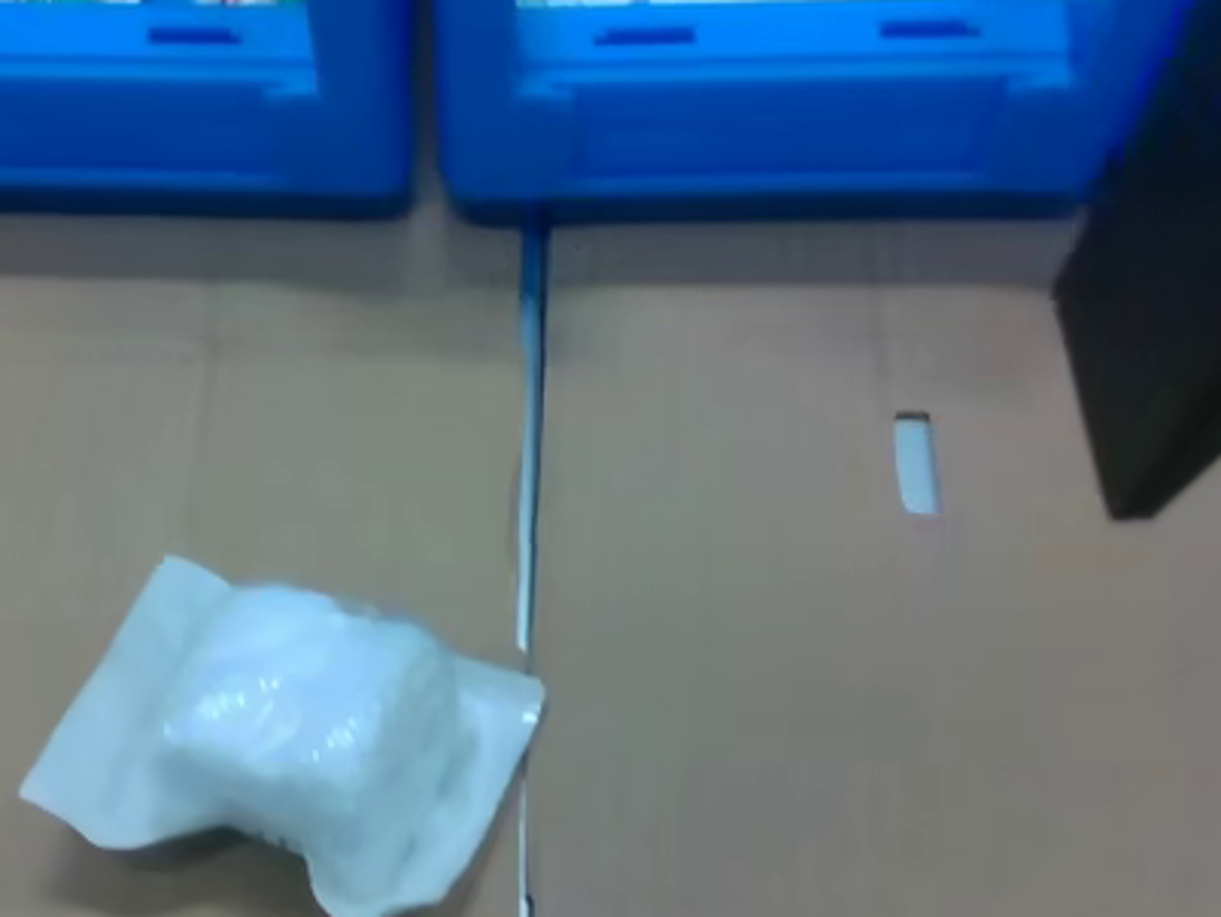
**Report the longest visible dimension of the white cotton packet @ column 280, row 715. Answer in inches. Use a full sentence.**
In the real world, the longest dimension of the white cotton packet @ column 280, row 715 is about 3.2 inches.

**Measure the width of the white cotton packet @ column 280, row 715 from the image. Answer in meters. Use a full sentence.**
Edge to edge, the white cotton packet @ column 280, row 715 spans 0.046 meters.

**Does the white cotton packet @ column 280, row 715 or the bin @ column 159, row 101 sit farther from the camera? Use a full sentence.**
Comparing the white cotton packet @ column 280, row 715 with the bin @ column 159, row 101, the object at greater depth is the bin.

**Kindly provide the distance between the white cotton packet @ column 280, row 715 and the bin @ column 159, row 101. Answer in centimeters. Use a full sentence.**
The real-world distance between the white cotton packet @ column 280, row 715 and the bin @ column 159, row 101 is approximately 15.6 centimeters.

